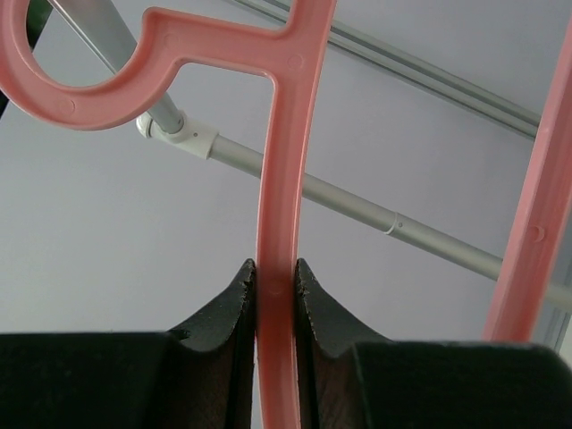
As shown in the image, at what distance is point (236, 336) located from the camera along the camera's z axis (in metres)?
0.074

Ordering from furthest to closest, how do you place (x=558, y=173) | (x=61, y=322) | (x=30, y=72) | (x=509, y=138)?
1. (x=509, y=138)
2. (x=61, y=322)
3. (x=558, y=173)
4. (x=30, y=72)

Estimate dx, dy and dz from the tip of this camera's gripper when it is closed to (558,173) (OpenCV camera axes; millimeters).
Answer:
(123, -39, 3)

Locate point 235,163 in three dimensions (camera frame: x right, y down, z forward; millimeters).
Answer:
(-41, -44, 284)

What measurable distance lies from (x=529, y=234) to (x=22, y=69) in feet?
0.713

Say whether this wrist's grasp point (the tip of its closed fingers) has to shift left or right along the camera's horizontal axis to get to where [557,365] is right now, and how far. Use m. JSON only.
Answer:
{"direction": "right", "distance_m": 0.029}

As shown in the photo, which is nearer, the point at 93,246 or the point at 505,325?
the point at 505,325

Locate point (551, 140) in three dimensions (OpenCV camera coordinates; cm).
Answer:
(11.4, -3.3, 14.8)

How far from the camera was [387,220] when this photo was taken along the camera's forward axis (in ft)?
0.990

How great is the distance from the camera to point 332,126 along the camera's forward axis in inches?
22.62

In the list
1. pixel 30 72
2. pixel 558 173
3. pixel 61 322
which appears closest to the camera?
pixel 30 72

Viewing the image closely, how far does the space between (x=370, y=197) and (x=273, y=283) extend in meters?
0.480

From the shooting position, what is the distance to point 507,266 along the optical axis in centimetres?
16.5

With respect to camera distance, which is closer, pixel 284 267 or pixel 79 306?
pixel 284 267

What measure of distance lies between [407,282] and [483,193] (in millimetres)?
205

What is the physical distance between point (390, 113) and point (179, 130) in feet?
1.374

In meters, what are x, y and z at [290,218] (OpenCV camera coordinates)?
(0.001, 0.000, 0.126)

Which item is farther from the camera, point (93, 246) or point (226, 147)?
point (93, 246)

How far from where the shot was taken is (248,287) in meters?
0.108

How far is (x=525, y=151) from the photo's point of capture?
23.86 inches

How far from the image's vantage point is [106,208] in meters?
0.543

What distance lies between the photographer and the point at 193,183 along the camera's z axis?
55.6 cm

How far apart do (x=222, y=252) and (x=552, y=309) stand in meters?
0.546

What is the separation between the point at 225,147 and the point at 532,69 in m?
0.473

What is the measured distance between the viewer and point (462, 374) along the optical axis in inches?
1.25

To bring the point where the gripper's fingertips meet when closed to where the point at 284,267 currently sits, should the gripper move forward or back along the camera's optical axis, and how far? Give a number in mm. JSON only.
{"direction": "back", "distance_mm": 23}

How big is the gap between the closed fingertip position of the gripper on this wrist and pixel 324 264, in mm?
432
